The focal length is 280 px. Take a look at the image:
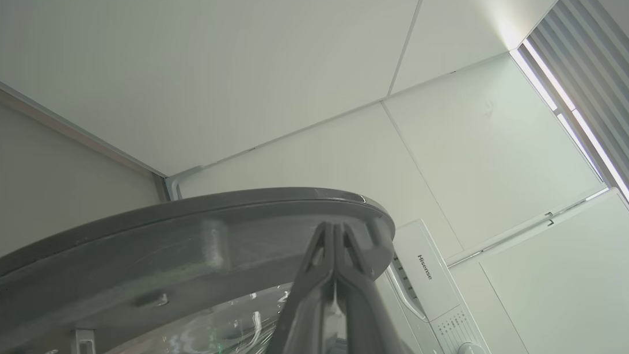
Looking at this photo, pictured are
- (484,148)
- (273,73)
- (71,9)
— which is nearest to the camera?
(71,9)

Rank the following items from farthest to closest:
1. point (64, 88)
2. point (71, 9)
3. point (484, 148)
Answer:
point (484, 148) → point (64, 88) → point (71, 9)

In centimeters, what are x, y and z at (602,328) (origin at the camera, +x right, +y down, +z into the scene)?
(104.3, 54.4, 87.4)

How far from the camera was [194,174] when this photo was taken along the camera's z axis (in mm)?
1165

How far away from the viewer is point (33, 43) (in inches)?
21.92

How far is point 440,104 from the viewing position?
1.19m

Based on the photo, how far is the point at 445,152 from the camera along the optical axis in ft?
3.68

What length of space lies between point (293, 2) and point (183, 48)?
10.87 inches

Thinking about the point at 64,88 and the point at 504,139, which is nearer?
the point at 64,88

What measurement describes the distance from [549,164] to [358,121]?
2.617 ft

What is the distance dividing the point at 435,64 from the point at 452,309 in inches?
36.37

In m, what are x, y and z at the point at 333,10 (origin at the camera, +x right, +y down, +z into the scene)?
(0.050, -0.412, 0.721)

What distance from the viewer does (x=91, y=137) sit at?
0.83m

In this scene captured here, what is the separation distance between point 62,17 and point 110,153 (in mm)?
442

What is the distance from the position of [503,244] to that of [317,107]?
34.31 inches

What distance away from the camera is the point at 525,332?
89.3cm

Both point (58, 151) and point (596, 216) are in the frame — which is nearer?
point (58, 151)

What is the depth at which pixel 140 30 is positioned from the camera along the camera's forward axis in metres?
0.61

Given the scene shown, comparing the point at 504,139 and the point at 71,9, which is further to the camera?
the point at 504,139

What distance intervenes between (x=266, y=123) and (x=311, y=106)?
0.18m

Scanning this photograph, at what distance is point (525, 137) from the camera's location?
44.08 inches

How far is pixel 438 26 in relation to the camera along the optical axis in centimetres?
89.1

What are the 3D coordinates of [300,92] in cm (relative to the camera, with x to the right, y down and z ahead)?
(-4.2, -28.0, 97.3)
